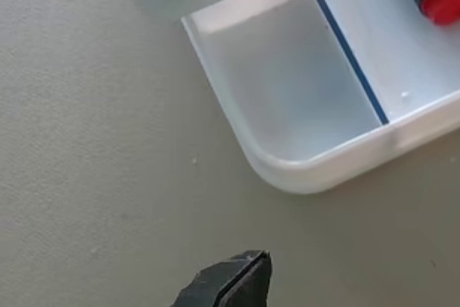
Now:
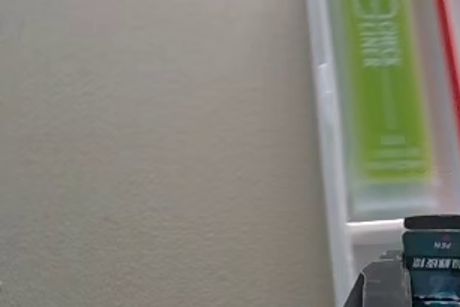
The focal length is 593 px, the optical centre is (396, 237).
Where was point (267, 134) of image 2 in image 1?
out of view
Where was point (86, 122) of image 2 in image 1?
out of view
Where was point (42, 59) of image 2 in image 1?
out of view
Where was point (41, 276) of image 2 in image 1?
out of view
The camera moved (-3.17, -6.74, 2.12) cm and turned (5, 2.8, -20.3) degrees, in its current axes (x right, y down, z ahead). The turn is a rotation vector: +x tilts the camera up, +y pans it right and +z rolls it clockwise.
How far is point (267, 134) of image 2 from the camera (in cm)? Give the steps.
Match in image 1: out of view, so can't triangulate
Depth ≈ 17.1 cm
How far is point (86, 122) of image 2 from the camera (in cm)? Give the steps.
Match in image 1: out of view, so can't triangulate
Depth ≈ 16.4 cm
